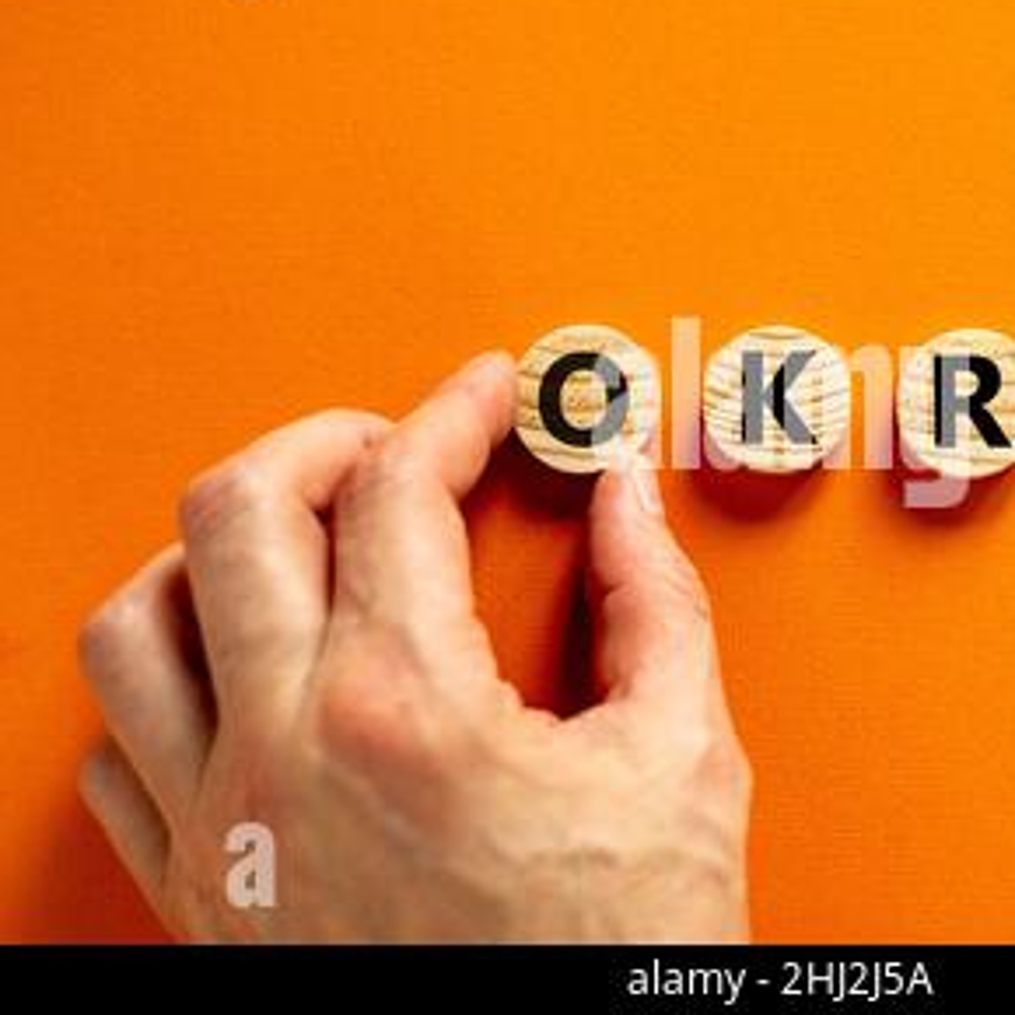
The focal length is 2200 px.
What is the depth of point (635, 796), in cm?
37.6
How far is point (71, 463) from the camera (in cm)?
46.2
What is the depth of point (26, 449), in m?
0.462
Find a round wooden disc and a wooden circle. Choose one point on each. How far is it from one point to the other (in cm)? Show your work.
Round wooden disc: at (589, 400), depth ≈ 44.8 cm
Wooden circle: at (803, 400), depth ≈ 45.0 cm
Gap in the image plane ≈ 4.3 cm
Depth gap = 45.0 − 44.8 = 0.2 cm
Distance = √(gap in the image plane² + depth gap²) = √(4.3² + 0.2²) = 4.3 cm
